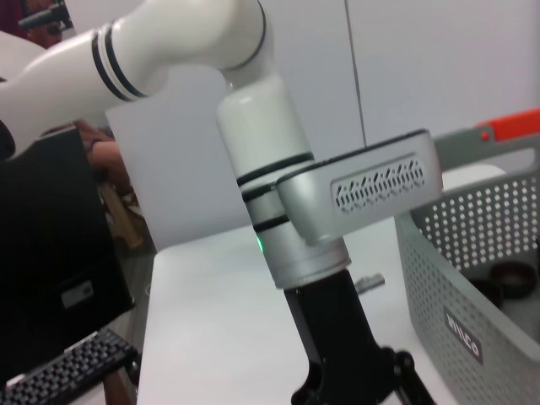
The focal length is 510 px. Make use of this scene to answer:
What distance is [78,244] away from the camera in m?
0.81

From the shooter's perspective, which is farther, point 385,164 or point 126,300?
point 126,300

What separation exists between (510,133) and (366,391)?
316 millimetres

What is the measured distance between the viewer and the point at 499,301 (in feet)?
1.78

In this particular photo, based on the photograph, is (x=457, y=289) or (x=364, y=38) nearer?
(x=457, y=289)

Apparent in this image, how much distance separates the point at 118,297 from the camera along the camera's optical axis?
0.90 metres

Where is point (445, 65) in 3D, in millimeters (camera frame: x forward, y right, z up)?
(824, 271, 225)

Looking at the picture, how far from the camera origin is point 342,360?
35.2 cm

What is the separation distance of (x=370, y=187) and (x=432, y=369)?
0.840ft

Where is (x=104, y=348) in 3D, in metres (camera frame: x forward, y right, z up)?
(0.955, -0.317, -0.263)

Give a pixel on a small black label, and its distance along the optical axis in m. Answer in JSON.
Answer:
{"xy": [463, 335], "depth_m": 0.388}

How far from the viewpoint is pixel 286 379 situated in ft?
1.73

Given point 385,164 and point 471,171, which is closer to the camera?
point 385,164

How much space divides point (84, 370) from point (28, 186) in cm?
36.5

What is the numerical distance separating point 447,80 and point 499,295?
419 millimetres

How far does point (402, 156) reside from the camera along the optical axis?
0.33 m

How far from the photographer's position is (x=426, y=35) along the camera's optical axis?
0.80 m

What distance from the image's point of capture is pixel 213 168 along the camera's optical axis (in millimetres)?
839
